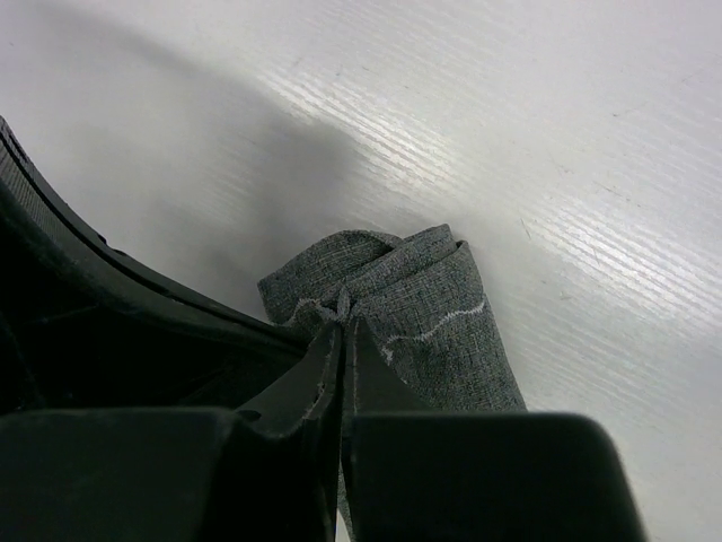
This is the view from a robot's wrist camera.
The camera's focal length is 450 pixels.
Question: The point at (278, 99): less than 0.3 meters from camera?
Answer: yes

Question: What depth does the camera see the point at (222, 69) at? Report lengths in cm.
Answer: 19.2 centimeters or so.

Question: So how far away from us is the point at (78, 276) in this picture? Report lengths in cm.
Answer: Its depth is about 9.0 centimeters.

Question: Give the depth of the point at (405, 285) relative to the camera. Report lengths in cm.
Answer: Approximately 15.3 centimeters.

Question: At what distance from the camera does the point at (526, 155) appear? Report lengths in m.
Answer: That's 0.171 meters.

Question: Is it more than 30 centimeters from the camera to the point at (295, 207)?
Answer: no

